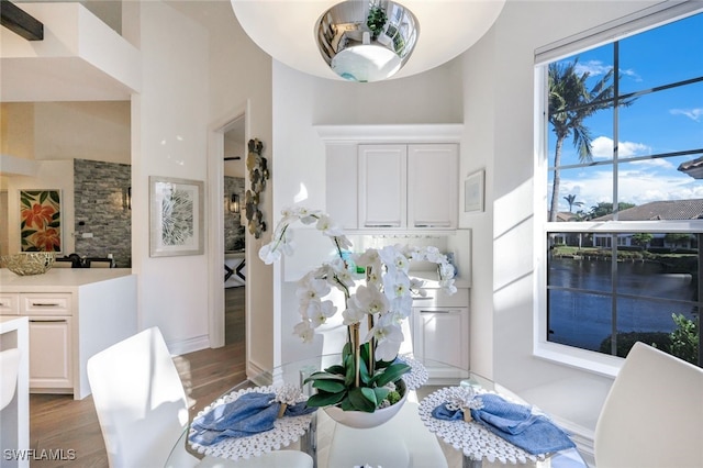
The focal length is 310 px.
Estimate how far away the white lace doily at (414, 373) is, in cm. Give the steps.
Edges: (401, 355), (419, 388)
True size ≈ 16.0 cm
Size in the image = √((419 − 401)² + (388 − 355)²) = 38 px
Distance = focal length × true size / size in the image = 310 × 16.0 / 38 = 130.5 cm
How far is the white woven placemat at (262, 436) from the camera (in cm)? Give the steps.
Edges: (188, 438), (314, 411)
True size ≈ 38.0 cm
Size in the image = √((314 − 188)² + (438 − 411)²) = 129 px
Distance = focal length × true size / size in the image = 310 × 38.0 / 129 = 91.3 cm
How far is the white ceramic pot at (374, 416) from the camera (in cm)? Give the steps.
Edges: (330, 417), (407, 390)
True size ≈ 22.6 cm
Size in the image = √((407 − 330)² + (417 − 390)²) = 82 px
Distance = focal length × true size / size in the image = 310 × 22.6 / 82 = 85.4 cm
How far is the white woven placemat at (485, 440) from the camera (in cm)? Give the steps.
Edges: (438, 389), (537, 467)
True size ≈ 37.8 cm
Size in the image = √((537 − 438)² + (467 − 389)²) = 126 px
Distance = focal length × true size / size in the image = 310 × 37.8 / 126 = 93.0 cm
